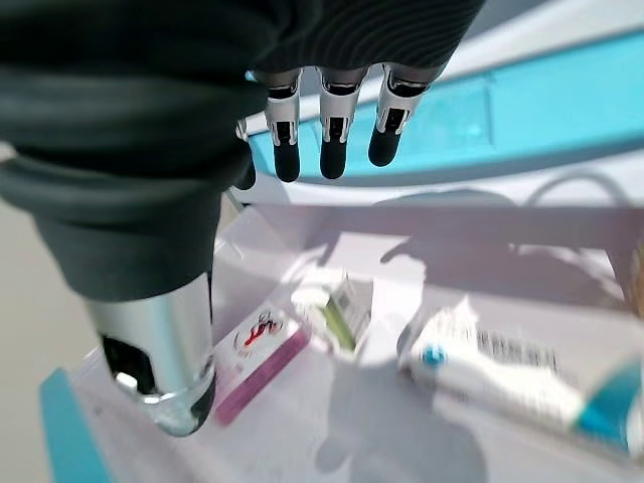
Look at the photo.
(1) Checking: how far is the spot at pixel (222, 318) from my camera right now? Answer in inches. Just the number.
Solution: 14
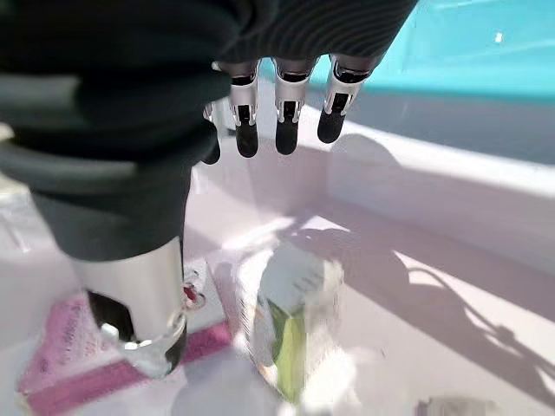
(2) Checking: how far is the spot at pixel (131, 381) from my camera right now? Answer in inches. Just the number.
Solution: 7
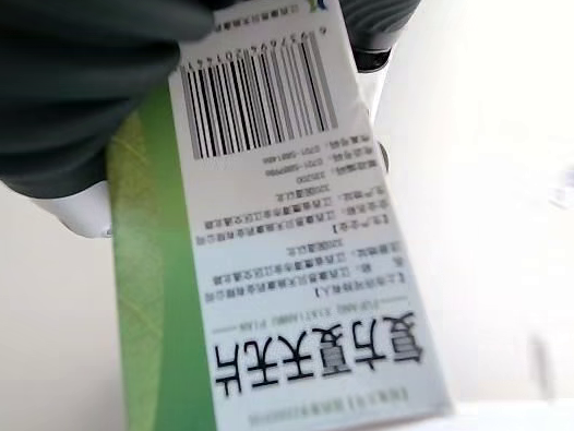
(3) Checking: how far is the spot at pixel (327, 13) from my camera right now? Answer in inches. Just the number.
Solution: 3
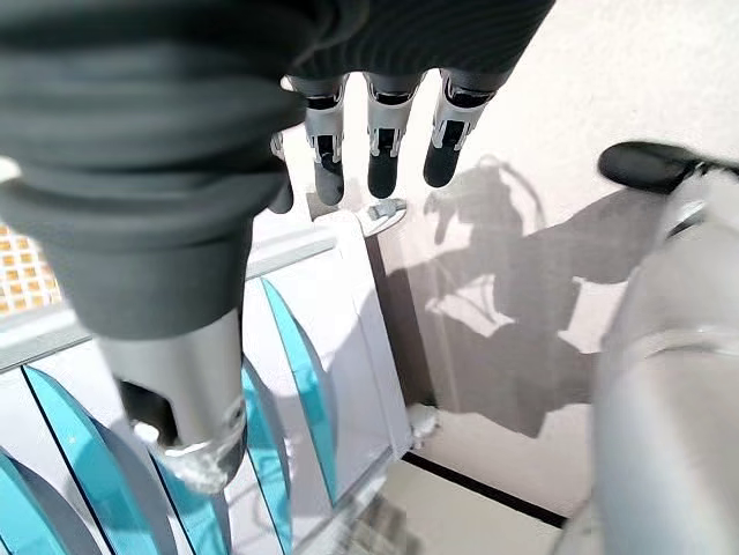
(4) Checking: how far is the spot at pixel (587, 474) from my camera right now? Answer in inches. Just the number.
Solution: 33
